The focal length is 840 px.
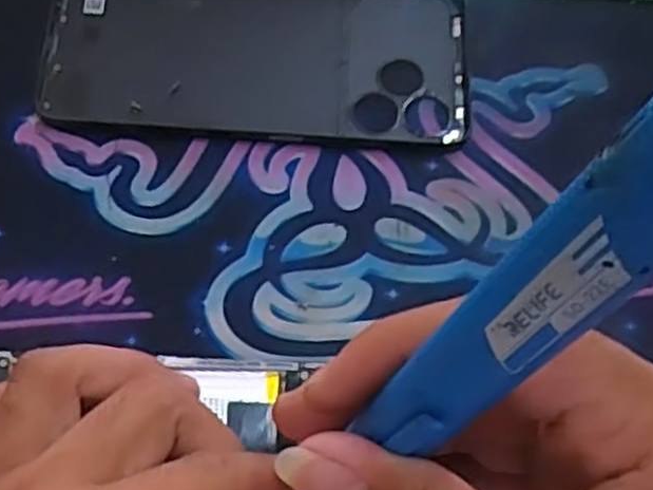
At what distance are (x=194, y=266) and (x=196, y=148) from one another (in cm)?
4.8

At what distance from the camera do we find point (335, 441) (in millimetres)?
191

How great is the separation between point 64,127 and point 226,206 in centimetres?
7.1

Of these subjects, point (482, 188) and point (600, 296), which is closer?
point (600, 296)

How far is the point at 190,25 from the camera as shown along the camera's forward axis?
1.108 ft

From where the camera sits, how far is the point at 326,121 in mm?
334

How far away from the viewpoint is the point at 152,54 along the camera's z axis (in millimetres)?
332

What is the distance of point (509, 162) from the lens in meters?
0.330

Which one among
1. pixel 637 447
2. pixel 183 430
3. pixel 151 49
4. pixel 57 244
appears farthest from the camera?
pixel 151 49

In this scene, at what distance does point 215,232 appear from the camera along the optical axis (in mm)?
306

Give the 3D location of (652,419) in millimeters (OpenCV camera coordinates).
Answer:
(64, 35, 173)

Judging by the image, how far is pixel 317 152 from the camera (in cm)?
32.3

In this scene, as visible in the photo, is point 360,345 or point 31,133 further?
point 31,133

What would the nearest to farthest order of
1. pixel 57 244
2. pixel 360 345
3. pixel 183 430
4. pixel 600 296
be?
pixel 600 296 < pixel 360 345 < pixel 183 430 < pixel 57 244

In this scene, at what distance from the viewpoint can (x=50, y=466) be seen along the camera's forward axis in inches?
8.34

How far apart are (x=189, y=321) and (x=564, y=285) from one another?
181mm

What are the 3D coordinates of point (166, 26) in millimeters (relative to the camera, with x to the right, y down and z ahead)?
(-65, -87, 336)

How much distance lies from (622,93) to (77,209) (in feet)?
0.706

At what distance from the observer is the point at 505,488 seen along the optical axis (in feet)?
0.757

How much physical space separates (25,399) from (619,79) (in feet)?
0.842

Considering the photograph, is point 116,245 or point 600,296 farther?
point 116,245

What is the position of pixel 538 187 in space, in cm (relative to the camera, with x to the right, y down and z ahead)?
(7.9, -2.1, 32.6)
